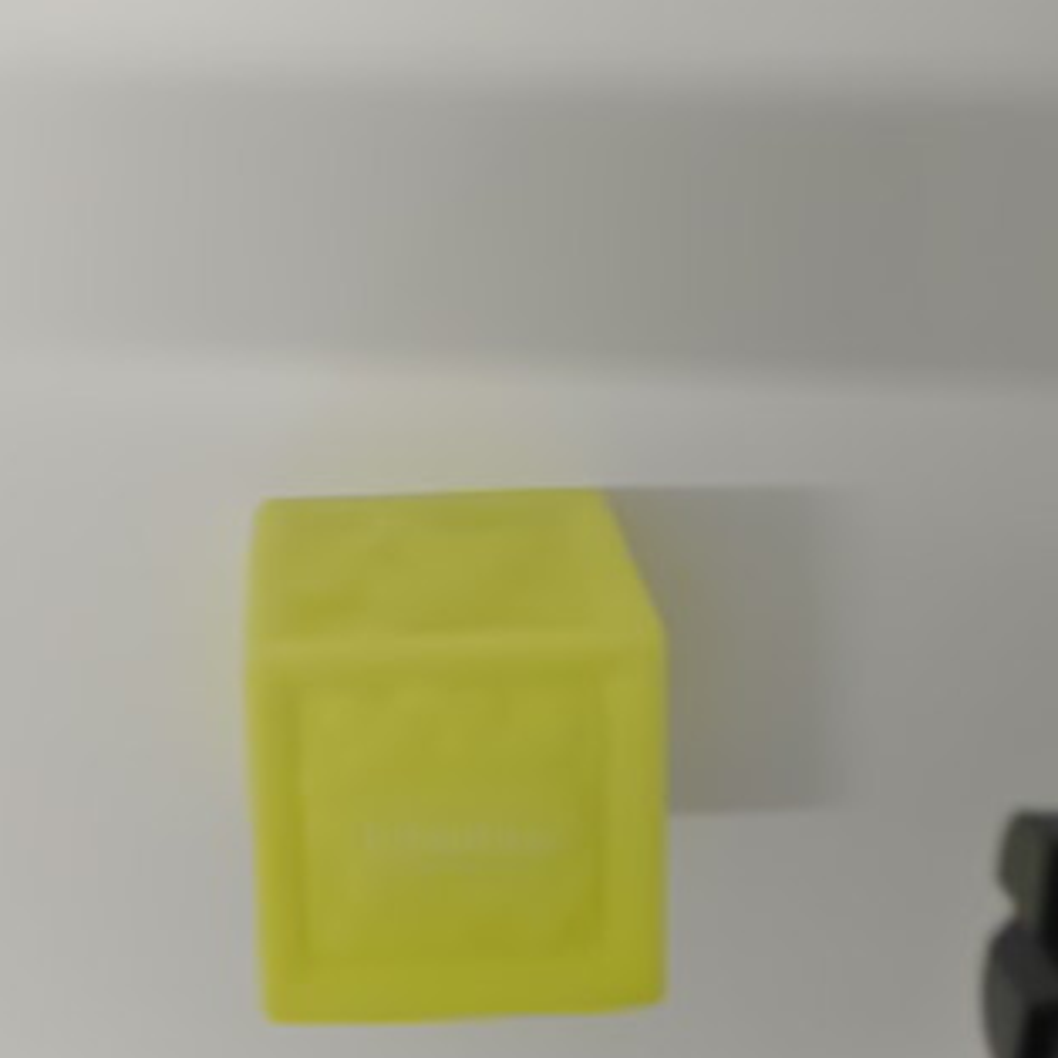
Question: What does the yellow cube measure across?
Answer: The yellow cube: about 0.052 m.

